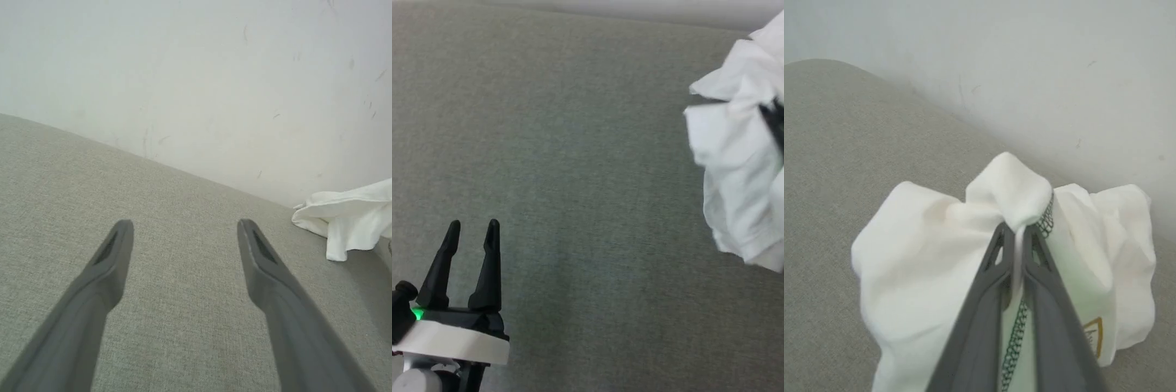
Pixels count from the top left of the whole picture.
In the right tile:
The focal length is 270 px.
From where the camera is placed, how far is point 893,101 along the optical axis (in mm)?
442

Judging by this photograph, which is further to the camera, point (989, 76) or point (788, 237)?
point (989, 76)

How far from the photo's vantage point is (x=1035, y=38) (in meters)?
0.375

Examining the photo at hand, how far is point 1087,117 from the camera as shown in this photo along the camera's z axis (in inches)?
15.49

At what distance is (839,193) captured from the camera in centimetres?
31.0

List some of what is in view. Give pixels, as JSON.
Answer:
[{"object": "small gold-edged label", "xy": [1092, 335]}, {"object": "bunched white garment", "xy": [916, 261]}]

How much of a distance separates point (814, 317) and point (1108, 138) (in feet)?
1.342

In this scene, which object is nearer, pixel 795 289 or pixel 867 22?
pixel 795 289

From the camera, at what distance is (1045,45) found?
37.0cm

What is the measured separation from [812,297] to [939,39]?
0.454 metres

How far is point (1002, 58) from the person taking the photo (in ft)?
1.419

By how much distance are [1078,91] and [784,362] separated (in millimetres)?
433

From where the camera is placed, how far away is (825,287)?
0.246 m

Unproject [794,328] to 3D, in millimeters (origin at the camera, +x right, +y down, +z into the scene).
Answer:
(-145, 104, 228)

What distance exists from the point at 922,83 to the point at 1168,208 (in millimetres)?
543

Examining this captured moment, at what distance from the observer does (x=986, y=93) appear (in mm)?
504

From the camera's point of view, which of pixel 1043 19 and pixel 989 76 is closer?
pixel 1043 19

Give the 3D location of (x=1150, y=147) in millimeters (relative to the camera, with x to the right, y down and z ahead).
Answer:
(242, -69, 355)
